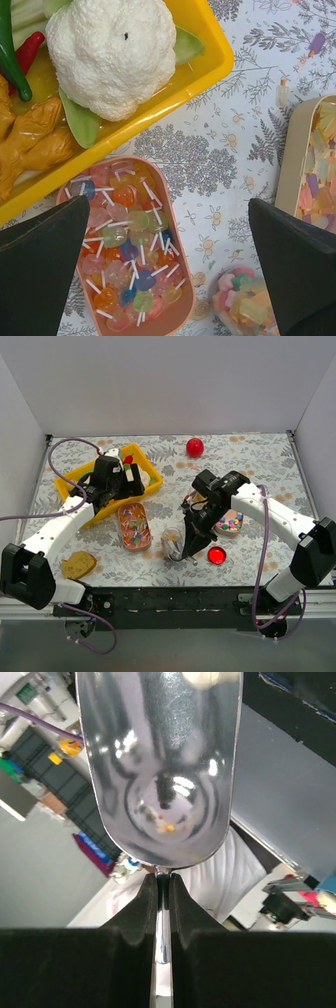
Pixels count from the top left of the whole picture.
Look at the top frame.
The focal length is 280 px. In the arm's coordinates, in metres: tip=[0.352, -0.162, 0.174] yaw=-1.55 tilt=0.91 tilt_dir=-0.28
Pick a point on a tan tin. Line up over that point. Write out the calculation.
Tan tin: pixel (295, 161)
Going straight down, the gripper lands at: (121, 185)
Gap right in the picture ≈ 0.208 m
Gap up in the picture ≈ 0.027 m
Picture right, in the arm's axes = (cos(yaw), sin(yaw)) = (cos(-1.55), sin(-1.55)) = (0.021, -1.000)
Picture up, in the arm's axes = (-sin(yaw), cos(yaw)) = (1.000, 0.021)
Move = gap right × picture right + gap up × picture up = 0.208 × (0.021, -1.000) + 0.027 × (1.000, 0.021) = (0.031, -0.207) m
Goal = tip + move = (0.352, -0.162) + (0.031, -0.207) = (0.383, -0.369) m
Distance to move = √(0.031² + (-0.207)²) = 0.209 m
Already lined up (within 0.02 m)? 0.209 ≥ 0.02, so no
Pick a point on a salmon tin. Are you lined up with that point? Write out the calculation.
Salmon tin: pixel (188, 276)
Going straight down, the gripper lands at: (121, 185)
Gap right in the picture ≈ 0.065 m
Gap up in the picture ≈ -0.094 m
Picture right, in the arm's axes = (cos(yaw), sin(yaw)) = (cos(-1.55), sin(-1.55)) = (0.021, -1.000)
Picture up, in the arm's axes = (-sin(yaw), cos(yaw)) = (1.000, 0.021)
Move = gap right × picture right + gap up × picture up = 0.065 × (0.021, -1.000) + (-0.094) × (1.000, 0.021) = (-0.093, -0.067) m
Goal = tip + move = (0.352, -0.162) + (-0.093, -0.067) = (0.259, -0.229) m
Distance to move = √((-0.093)² + (-0.067)²) = 0.115 m
Lined up (within 0.02 m)? 0.115 ≥ 0.02, so no
